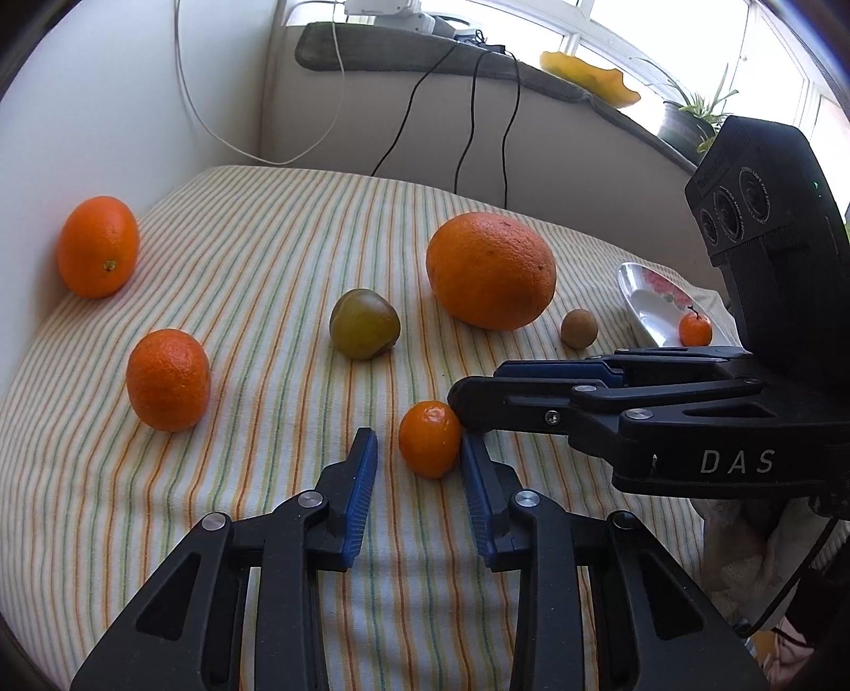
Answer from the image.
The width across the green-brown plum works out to 0.031m.
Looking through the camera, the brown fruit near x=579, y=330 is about 0.181m away.
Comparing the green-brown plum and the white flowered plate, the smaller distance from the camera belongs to the green-brown plum.
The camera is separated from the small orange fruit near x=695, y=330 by 0.215m.
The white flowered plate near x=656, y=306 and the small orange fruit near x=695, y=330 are 0.047m apart.
